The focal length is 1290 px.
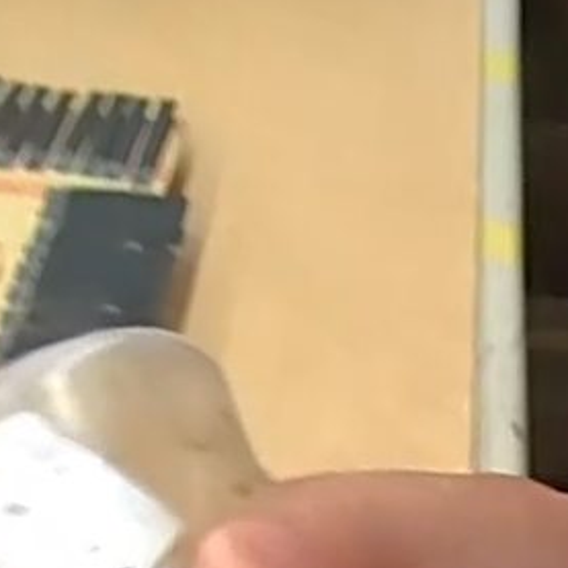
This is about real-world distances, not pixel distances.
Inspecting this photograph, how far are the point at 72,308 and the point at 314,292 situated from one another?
9.5 centimetres

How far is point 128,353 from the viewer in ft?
0.825

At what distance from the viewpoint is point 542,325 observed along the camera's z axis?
3.898 feet

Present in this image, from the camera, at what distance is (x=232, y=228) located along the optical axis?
1.693 ft

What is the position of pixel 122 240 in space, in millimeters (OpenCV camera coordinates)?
(-62, -16, 494)

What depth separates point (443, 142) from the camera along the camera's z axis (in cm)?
56.5

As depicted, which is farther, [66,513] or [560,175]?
[560,175]

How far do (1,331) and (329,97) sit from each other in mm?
192

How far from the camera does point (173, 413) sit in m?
0.251

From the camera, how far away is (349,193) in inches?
21.29

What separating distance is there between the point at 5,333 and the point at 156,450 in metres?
0.231

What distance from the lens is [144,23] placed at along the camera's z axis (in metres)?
0.664

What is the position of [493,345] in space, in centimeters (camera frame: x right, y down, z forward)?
(7.8, 2.2, 49.2)

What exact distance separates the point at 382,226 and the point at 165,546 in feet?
1.021

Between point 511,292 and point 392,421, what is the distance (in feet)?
0.292

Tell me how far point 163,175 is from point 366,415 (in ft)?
0.447

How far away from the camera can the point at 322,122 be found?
0.569 meters

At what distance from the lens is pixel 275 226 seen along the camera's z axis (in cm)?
52.2

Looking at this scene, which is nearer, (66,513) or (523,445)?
(66,513)

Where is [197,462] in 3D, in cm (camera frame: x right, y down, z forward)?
(-1.7, 3.4, 25.0)

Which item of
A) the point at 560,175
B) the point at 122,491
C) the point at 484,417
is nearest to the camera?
the point at 122,491

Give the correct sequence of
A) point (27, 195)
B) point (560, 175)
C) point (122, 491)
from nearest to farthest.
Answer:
point (122, 491) < point (27, 195) < point (560, 175)

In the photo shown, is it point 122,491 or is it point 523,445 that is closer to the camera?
point 122,491
